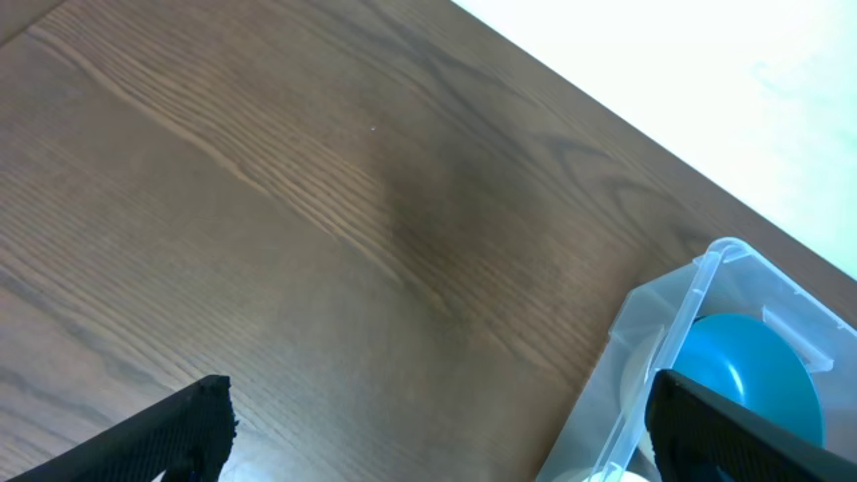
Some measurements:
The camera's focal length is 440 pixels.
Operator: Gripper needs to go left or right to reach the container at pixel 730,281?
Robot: Right, no doubt.
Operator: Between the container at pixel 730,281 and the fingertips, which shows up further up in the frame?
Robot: In the frame, the container at pixel 730,281 appears further up.
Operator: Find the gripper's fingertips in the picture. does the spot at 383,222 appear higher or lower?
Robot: In the picture, the spot at 383,222 appears higher than the gripper's fingertips.
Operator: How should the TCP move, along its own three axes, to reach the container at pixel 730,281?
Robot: It's 282 mm right, 141 mm down and 278 mm forward in the gripper's frame.
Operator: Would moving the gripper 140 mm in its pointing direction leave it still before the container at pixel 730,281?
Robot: yes
